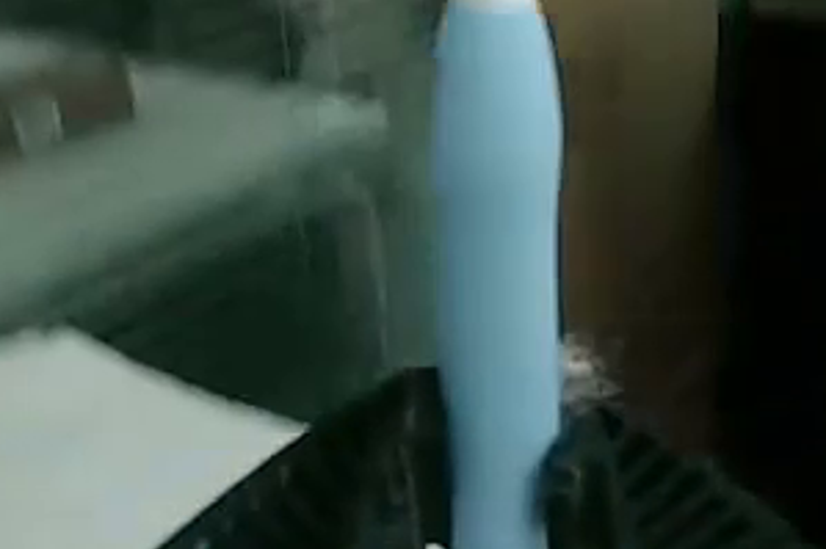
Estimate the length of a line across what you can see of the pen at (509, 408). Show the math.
True span ≈ 1.2 cm
Edge pixels: (446, 408), (559, 408)
Span in the image = 559 - 446 = 113 px
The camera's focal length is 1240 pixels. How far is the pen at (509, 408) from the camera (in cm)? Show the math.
Depth = focal length × true span / span in the image = 1240 × 1.2 / 113 = 13.2 cm
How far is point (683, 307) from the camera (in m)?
1.553
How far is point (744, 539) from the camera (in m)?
0.107
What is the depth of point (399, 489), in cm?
11.8
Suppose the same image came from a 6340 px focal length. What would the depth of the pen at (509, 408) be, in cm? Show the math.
Depth = focal length × true span / span in the image = 6340 × 1.2 / 113 = 67.3 cm
